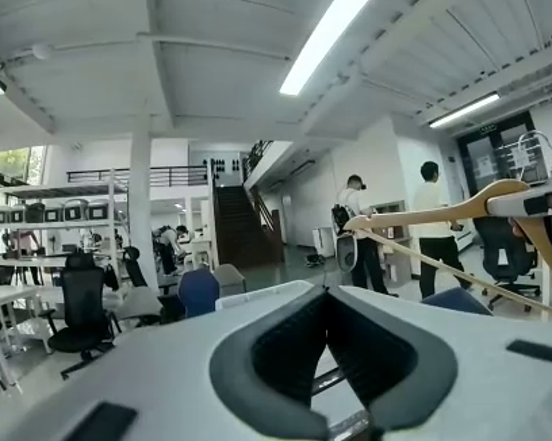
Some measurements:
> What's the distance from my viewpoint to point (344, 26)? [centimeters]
It's 91.0 cm away.
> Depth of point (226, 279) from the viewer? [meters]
2.535 m from the camera.
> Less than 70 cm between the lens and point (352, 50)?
nope
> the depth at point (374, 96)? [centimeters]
The depth is 233.7 cm.
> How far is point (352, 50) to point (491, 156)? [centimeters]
approx 418.0 cm
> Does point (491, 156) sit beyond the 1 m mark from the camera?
yep
